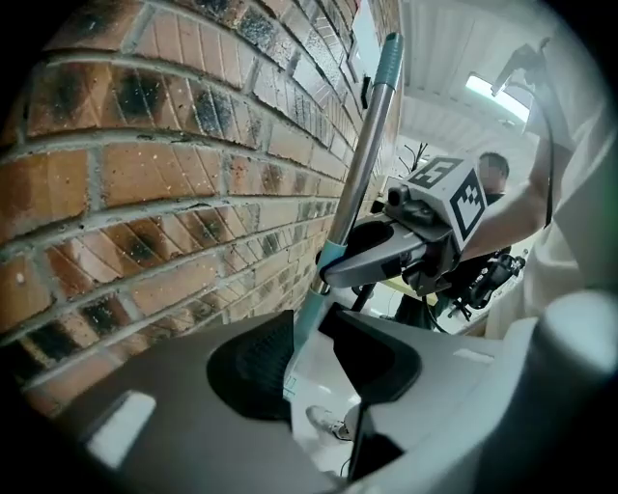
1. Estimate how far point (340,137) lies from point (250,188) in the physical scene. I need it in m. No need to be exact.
It comes to 0.31 m.
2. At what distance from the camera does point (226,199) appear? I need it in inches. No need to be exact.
Approximately 6 in.
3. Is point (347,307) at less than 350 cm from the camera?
Yep
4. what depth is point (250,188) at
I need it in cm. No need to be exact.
Somewhere near 18 cm.
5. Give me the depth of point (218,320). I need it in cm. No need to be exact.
It's roughly 22 cm from the lens.
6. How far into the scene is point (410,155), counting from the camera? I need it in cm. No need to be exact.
About 300 cm.
